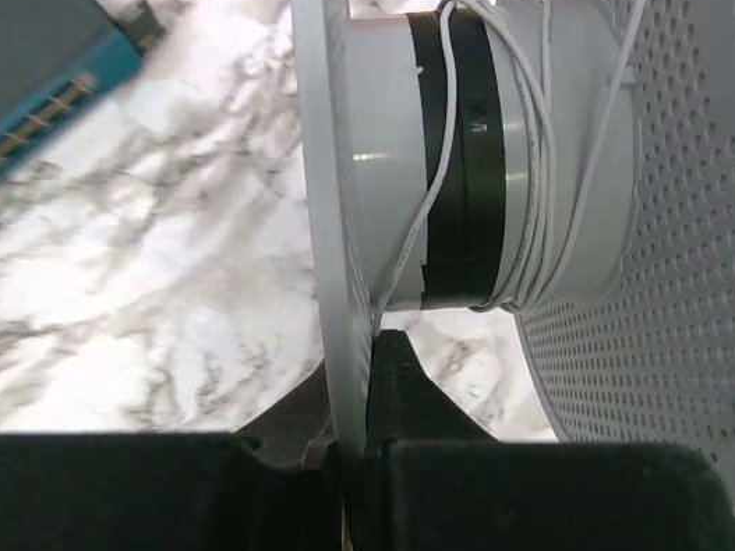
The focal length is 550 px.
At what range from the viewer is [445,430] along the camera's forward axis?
0.081 metres

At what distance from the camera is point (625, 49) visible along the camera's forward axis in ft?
0.391

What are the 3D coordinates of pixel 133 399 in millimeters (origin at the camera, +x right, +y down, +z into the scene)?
(-134, 71, 320)

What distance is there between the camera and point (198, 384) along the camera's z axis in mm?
324

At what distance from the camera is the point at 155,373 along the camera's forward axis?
0.321 metres

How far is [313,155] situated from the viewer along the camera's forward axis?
67 mm

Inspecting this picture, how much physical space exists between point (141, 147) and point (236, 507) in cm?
31.9

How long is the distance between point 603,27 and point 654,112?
0.092 feet

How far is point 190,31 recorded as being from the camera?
324 millimetres

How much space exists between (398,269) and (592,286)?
0.050 meters

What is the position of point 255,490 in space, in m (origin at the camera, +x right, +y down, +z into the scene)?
(-0.009, 0.017, 0.044)

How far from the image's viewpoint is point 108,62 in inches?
11.53

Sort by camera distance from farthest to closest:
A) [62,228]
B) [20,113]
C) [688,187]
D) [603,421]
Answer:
1. [62,228]
2. [20,113]
3. [603,421]
4. [688,187]

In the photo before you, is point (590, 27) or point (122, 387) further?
point (122, 387)

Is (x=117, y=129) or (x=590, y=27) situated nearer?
(x=590, y=27)

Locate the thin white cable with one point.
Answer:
(544, 144)

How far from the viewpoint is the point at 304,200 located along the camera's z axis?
0.332 m

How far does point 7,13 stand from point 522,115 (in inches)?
10.75
